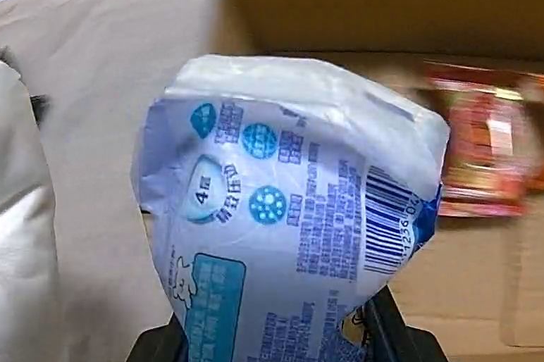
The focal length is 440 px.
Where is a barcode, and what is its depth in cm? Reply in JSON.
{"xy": [392, 207], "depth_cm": 8.5}
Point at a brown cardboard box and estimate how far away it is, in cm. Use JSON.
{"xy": [505, 306], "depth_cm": 29.5}
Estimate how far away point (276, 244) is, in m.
0.080
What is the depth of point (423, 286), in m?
0.309
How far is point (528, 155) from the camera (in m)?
0.308
